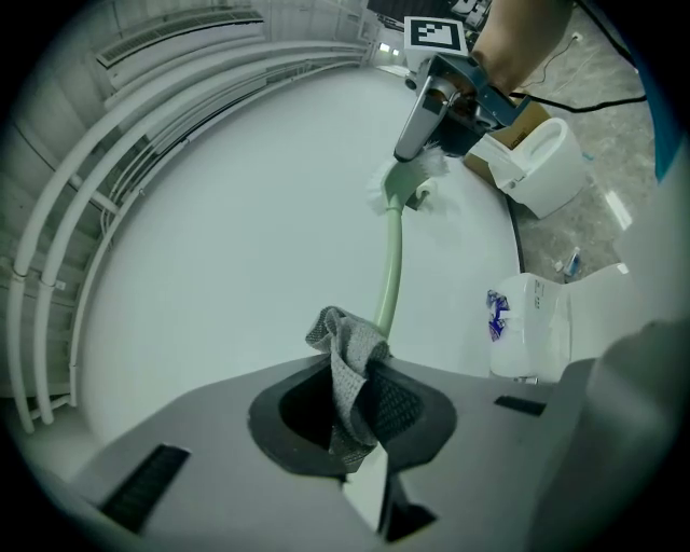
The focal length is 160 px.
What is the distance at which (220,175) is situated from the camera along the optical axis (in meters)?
0.639

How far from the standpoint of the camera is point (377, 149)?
0.869 m

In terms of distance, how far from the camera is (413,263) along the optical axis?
653mm

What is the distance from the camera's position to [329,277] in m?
0.579

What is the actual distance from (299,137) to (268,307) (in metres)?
0.994

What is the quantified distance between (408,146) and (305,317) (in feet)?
1.691

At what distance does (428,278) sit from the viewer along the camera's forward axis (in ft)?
2.110

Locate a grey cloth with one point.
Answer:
(348, 356)

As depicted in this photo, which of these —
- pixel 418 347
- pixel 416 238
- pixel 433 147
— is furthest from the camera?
pixel 416 238

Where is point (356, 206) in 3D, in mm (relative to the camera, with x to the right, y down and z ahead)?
(55, -305, 696)

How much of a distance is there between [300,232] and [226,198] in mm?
402

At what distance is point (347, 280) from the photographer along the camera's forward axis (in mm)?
587

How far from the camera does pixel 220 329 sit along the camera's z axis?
0.461 metres

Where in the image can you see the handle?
(390, 264)

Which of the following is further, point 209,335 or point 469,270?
point 469,270

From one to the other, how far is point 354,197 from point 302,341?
637mm

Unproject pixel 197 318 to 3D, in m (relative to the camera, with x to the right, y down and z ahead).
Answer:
(-0.520, 0.158, 0.453)

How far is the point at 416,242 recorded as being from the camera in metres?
0.689

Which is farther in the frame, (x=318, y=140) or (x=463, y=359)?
(x=318, y=140)
